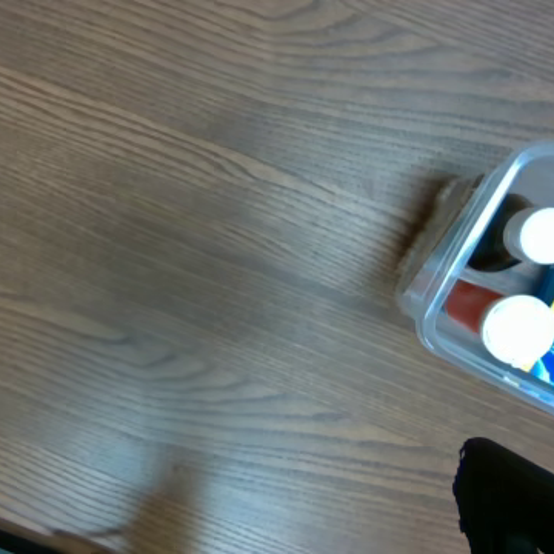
The container at (547, 174) lies to the gripper's right.
The approach depth from the fingertips to the container at (547, 174) is about 21.5cm.
